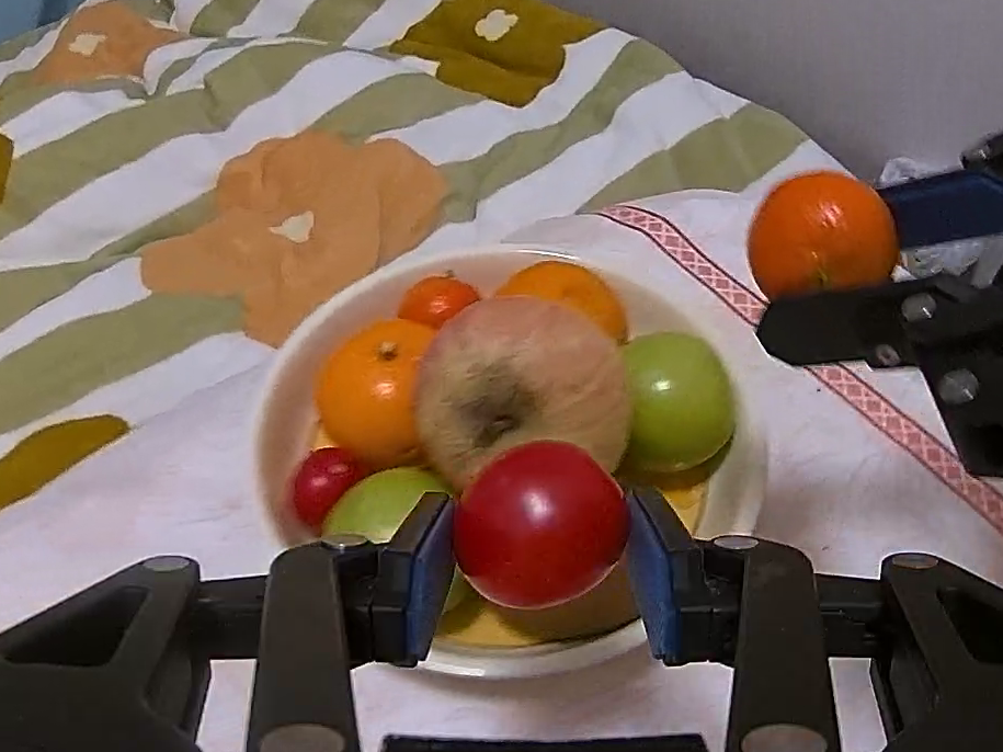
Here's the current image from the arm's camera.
Making a collage where they overlap and the real depth order is kept, which of the red tomato seen at x=543, y=522 or the tangerine seen at x=366, y=384 goes in front?
Options: the red tomato | the tangerine
the red tomato
If you spun the picture half a turn, which of the red tomato seen at x=543, y=522 or the tangerine seen at x=366, y=384 would sit lower in the frame?
Options: the red tomato | the tangerine
the tangerine
In the camera image, the red tomato seen at x=543, y=522 is absent from which side of the tangerine seen at x=366, y=384: left or right?
Options: right | left
left
In a horizontally mirrored copy of this shot, the tangerine seen at x=366, y=384 sits on which side of the red tomato seen at x=543, y=522, right or left?
Options: left | right
right
